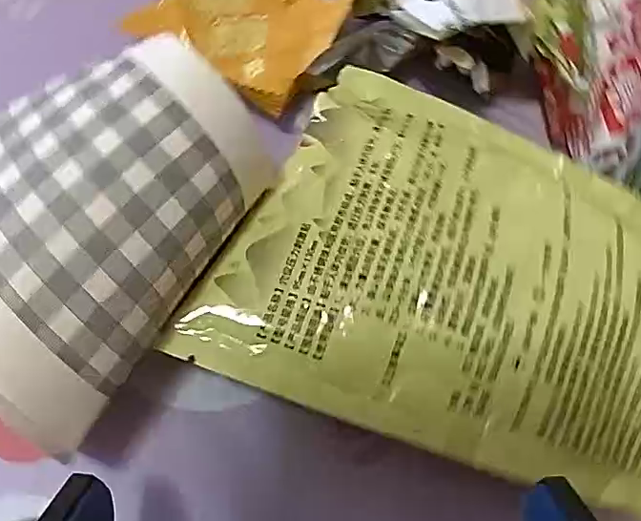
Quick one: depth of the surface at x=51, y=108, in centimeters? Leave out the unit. 10.9
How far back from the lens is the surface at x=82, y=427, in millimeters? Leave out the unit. 105
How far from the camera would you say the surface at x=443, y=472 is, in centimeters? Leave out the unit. 13.5
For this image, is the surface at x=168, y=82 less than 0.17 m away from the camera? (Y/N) Y
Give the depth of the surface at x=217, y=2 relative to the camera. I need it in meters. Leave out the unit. 0.166
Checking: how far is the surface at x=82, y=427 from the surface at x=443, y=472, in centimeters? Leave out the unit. 8.5
